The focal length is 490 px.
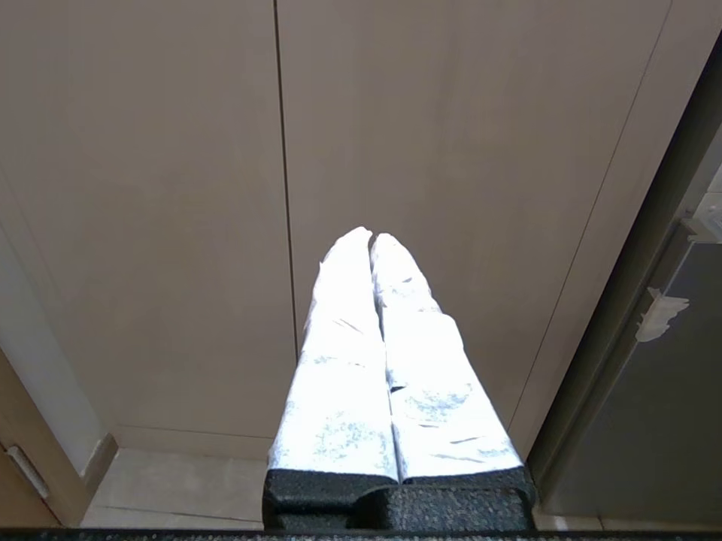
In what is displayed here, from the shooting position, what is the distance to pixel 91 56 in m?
0.61

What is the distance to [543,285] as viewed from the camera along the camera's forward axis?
2.733 ft

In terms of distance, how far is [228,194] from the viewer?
746mm

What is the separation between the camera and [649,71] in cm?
61.2

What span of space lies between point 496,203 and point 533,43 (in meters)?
0.22

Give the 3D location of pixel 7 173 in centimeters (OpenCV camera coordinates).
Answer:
(-55.9, -15.3, 72.9)

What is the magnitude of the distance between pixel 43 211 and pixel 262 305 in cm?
40.2

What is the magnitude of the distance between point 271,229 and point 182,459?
852 millimetres

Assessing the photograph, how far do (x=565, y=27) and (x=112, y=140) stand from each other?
613 mm

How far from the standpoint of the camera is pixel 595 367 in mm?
878

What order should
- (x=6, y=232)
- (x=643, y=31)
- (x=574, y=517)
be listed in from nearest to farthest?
(x=643, y=31)
(x=6, y=232)
(x=574, y=517)

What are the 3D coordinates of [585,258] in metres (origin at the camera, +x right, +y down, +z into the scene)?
(0.349, -0.018, 0.792)

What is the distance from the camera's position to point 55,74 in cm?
62.6

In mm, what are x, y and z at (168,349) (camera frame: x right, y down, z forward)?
(-408, 167, 1003)

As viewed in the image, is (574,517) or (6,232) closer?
(6,232)

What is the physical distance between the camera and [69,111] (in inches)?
26.02

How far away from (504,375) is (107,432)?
40.66 inches

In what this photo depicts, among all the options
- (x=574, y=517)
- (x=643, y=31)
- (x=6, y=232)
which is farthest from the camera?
(x=574, y=517)

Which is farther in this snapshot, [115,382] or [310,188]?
[115,382]

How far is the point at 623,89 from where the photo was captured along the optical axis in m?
0.63

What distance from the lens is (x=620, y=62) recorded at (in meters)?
0.61

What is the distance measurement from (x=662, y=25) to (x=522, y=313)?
465mm

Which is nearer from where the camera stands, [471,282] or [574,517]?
[471,282]
